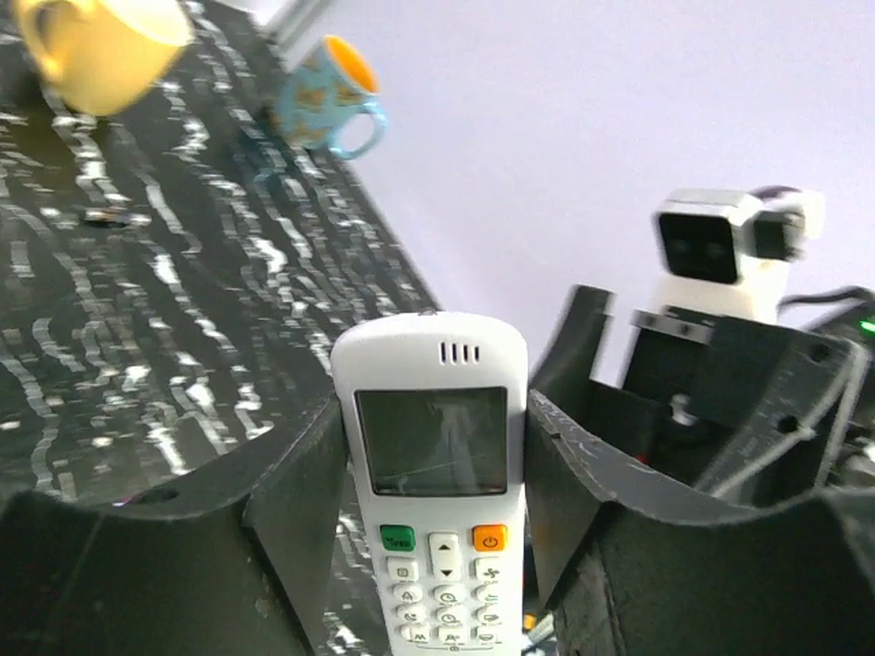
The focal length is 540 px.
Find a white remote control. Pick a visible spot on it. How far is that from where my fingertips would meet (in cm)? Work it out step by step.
Where the fingertips would meet: pixel (432, 402), depth: about 14.9 cm
White remote control: pixel (429, 383), depth: about 12.5 cm
Ahead = object depth - fingertip depth = 12.5 - 14.9 = -2.4 cm
Right of the fingertips: about 0.0 cm
Down from the fingertips: about -0.8 cm
Straight-line distance = sqrt(ahead^2 + right^2 + down^2) = sqrt((-2.4)^2 + 0.0^2 + (-0.8)^2) = 2.5 cm
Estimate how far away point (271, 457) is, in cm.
9.5
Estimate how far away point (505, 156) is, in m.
0.75
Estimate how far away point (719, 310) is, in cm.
27.1
